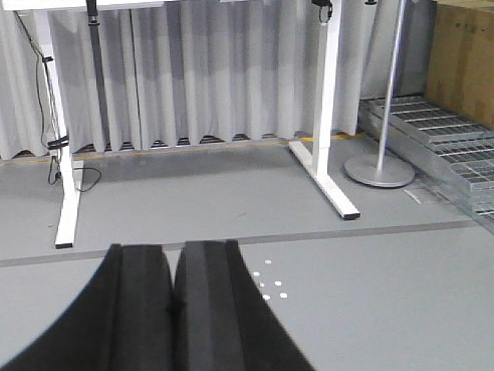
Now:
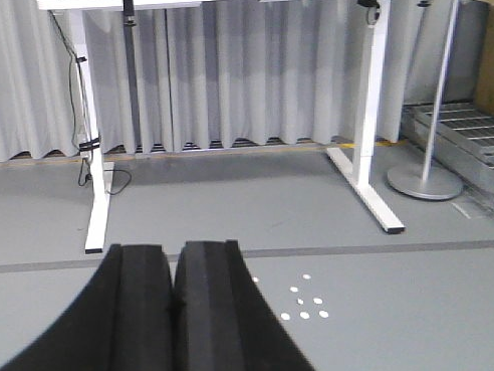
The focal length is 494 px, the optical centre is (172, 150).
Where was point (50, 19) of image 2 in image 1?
[16, 20]
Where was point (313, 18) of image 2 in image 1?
[274, 17]
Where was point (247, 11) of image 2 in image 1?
[210, 11]
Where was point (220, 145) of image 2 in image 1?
[187, 142]
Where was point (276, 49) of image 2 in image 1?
[239, 48]
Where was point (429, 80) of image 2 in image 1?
[384, 76]
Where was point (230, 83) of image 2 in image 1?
[196, 81]
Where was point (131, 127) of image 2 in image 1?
[99, 126]
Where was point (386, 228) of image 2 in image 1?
[342, 215]
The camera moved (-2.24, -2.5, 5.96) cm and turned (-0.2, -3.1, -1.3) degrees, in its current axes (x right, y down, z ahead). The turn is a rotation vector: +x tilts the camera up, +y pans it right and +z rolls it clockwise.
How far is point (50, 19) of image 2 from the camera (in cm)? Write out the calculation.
Same point in image 1: (16, 20)
Lens distortion: small
Without the rotation = (16, 20) rotated by (0.2, 3.1, 1.3) degrees = (48, 17)
Shift in x = 48 − 50 = -2 px, too small to triangulate
Estimated depth ≈ 210.1 cm
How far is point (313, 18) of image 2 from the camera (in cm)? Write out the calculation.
Same point in image 1: (274, 17)
Lens distortion: small
Without the rotation = (274, 17) rotated by (0.2, 3.1, 1.3) degrees = (305, 16)
Shift in x = 305 − 313 = -8 px, too small to triangulate
Estimated depth ≈ 214.3 cm
